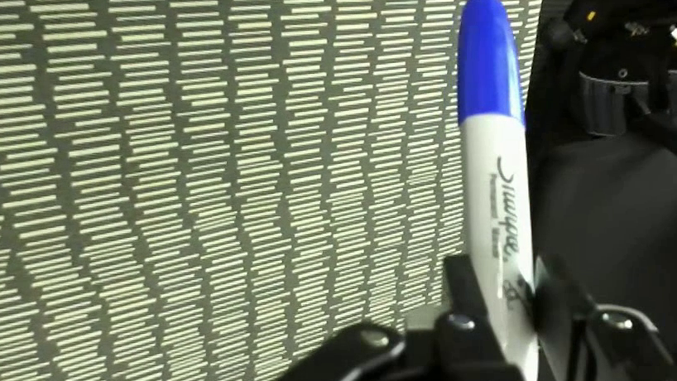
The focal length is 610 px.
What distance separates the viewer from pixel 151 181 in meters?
0.40

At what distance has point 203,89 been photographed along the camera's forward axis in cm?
39.2

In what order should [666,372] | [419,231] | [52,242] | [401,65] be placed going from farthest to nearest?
1. [419,231]
2. [401,65]
3. [52,242]
4. [666,372]

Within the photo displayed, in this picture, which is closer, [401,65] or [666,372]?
[666,372]

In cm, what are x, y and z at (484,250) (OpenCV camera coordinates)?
(4.0, 1.7, 16.4)

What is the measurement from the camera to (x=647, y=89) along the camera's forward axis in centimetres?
116.1

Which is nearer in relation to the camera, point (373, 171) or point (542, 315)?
point (542, 315)

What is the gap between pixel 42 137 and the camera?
36.4cm

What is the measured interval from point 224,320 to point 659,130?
0.66 m

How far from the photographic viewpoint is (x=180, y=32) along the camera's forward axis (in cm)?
37.3

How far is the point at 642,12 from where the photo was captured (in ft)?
4.05

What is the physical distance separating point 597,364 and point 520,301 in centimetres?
4.5

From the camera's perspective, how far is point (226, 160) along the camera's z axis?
1.372 feet

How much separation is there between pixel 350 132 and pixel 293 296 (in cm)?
14.1

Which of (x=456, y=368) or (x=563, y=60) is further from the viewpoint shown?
(x=563, y=60)

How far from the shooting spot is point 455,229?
55.2 centimetres

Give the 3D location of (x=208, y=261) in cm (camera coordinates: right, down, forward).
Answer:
(-9.2, 5.1, 44.1)

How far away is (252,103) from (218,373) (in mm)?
219

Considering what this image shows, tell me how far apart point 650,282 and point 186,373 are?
80.3 centimetres

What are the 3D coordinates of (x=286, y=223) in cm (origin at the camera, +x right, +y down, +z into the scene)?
(-3.8, 2.5, 45.9)

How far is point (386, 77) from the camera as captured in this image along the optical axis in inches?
17.71

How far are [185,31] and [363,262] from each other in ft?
0.77

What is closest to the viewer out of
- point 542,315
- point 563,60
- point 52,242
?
point 542,315
